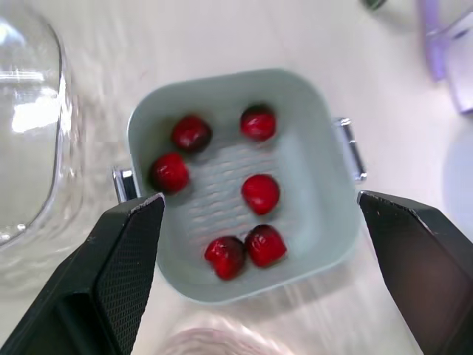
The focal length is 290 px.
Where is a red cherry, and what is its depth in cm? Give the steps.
Pixel: (260, 188)
Edge pixels: (247, 178), (274, 206)
Size in the image = √((274 − 247)² + (206 − 178)²) = 39 px
Real size ≈ 3.2 cm
Distance = focal length × real size / size in the image = 290 × 3.2 / 39 = 23.8 cm
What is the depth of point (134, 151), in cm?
19.1
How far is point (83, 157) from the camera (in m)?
0.227
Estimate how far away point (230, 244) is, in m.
0.219
